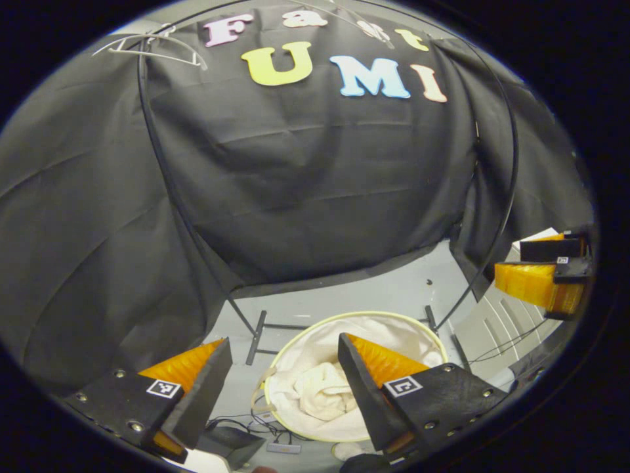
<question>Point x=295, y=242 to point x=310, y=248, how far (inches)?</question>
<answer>3.3</answer>
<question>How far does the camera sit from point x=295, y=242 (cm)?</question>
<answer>99.2</answer>
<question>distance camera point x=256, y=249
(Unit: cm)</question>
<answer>99.0</answer>
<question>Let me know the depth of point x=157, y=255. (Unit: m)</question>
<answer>0.663</answer>
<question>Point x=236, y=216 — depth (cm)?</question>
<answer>86.6</answer>
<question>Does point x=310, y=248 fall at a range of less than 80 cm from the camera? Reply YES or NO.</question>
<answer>NO</answer>
